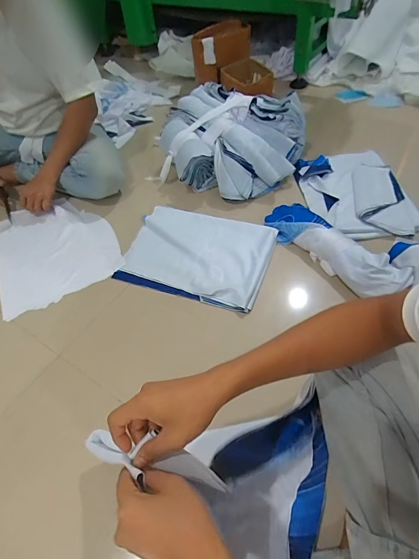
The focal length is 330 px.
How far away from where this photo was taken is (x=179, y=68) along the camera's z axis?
2154 mm

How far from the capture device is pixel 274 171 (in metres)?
1.060

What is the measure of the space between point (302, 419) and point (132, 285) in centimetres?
53.4

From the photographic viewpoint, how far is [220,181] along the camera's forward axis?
103.1 centimetres

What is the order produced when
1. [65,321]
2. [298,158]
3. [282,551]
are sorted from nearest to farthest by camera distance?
[282,551], [65,321], [298,158]

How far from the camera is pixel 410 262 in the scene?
2.529 feet

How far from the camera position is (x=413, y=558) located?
42.1 cm

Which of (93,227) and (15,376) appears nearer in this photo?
(15,376)

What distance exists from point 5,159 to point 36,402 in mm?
982

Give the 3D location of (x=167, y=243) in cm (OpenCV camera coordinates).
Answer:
(-12.3, -10.4, 95.6)

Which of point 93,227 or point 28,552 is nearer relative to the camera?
point 28,552

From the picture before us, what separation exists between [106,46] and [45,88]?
148.2 centimetres

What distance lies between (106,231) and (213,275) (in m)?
0.399

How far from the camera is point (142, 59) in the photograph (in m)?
2.176

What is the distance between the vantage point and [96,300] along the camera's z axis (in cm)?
87.2

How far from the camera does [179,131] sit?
111.3 cm

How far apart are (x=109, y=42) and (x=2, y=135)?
4.663 ft

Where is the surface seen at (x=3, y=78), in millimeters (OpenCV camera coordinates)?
(-652, -635, 1044)

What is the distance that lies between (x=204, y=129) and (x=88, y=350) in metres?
0.780

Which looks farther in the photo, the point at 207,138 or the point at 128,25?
the point at 128,25

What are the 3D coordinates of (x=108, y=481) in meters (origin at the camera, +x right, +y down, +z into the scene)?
(-0.171, 0.342, 0.558)

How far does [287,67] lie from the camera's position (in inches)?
67.34

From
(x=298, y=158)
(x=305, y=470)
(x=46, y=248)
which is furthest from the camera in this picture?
(x=298, y=158)
